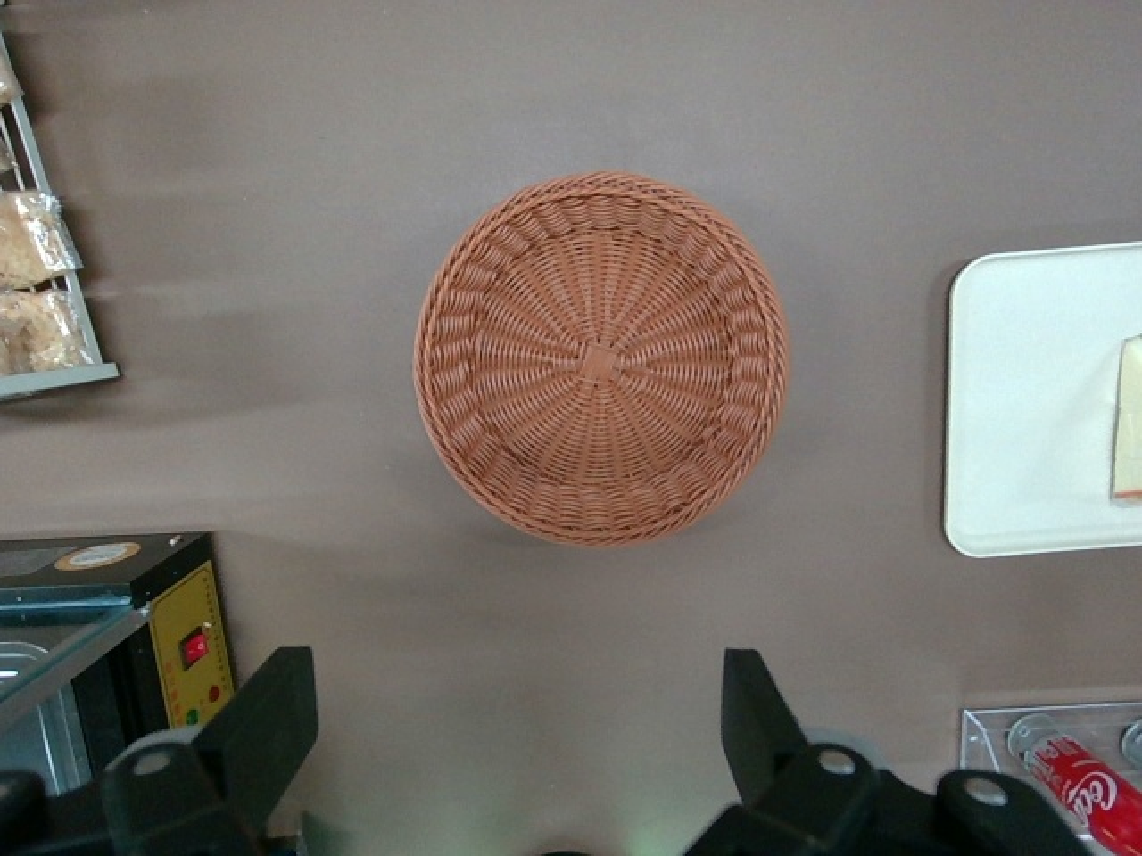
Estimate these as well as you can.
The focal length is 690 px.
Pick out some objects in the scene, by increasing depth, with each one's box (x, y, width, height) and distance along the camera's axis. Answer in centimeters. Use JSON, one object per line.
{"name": "black yellow toaster machine", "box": [0, 533, 234, 261], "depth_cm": 48.6}
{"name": "packaged bread", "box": [0, 289, 93, 85], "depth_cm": 55.6}
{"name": "round wicker basket", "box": [414, 173, 375, 373], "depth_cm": 57.9}
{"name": "white rectangular tray", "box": [944, 243, 198, 313], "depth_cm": 58.3}
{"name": "red soda bottle", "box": [1008, 713, 134, 143], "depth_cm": 58.4}

